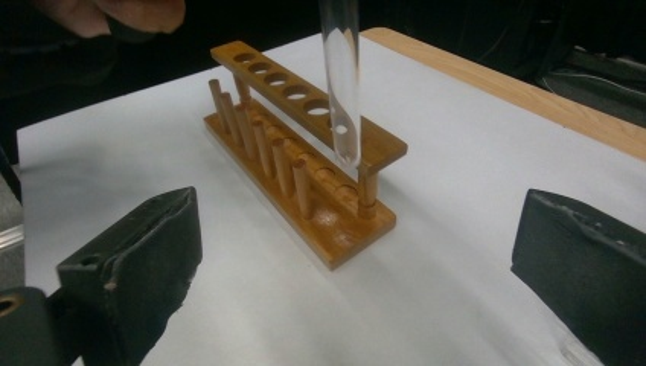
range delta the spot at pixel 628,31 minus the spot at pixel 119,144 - 1.250 m
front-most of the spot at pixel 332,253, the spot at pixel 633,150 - the spot at pixel 332,253
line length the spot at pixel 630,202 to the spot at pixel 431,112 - 0.199 m
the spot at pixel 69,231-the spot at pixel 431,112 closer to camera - the spot at pixel 69,231
